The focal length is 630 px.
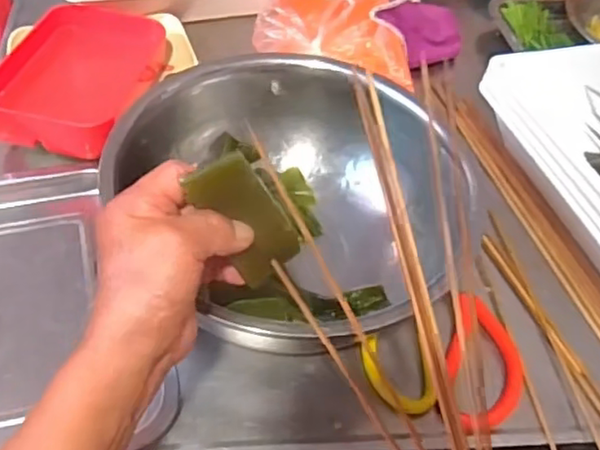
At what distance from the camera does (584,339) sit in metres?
0.50

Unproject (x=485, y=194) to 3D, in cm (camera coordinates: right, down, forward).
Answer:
(16.1, -2.7, 57.5)

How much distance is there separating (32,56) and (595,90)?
53.1 centimetres

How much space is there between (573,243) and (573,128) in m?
0.12

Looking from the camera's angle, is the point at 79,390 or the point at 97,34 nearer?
the point at 79,390

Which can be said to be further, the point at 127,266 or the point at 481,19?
the point at 481,19

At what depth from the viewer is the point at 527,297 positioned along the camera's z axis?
0.51 m

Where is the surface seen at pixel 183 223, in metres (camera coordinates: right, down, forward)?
(-0.057, -0.001, 0.297)

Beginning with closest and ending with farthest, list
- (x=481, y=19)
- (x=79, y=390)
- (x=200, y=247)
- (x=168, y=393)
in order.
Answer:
(x=79, y=390) → (x=200, y=247) → (x=168, y=393) → (x=481, y=19)

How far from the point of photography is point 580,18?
2.380 feet

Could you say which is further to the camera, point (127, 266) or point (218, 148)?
point (218, 148)

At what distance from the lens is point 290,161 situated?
55.3 cm

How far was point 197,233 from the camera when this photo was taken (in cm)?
30.0

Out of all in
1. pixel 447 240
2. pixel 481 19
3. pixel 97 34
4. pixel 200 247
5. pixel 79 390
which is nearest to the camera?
pixel 79 390

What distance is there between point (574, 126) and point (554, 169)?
53 millimetres

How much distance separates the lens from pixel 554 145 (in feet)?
1.95

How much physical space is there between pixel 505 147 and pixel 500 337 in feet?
0.67

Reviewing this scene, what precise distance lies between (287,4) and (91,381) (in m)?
0.52

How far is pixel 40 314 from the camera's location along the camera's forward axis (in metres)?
0.45

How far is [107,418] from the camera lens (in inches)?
11.00

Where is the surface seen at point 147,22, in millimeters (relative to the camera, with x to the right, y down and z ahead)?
(-157, -208, 631)

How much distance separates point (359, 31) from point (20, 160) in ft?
1.21

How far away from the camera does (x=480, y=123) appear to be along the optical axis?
0.62m
